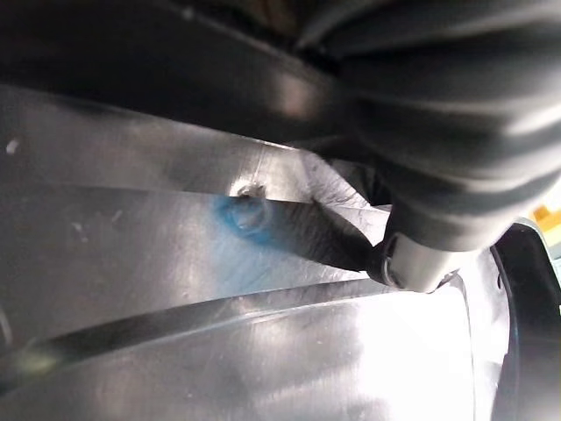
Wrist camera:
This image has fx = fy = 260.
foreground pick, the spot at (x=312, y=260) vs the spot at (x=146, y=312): The spot at (x=146, y=312)
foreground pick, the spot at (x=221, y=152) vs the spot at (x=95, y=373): The spot at (x=95, y=373)
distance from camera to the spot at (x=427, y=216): 66mm
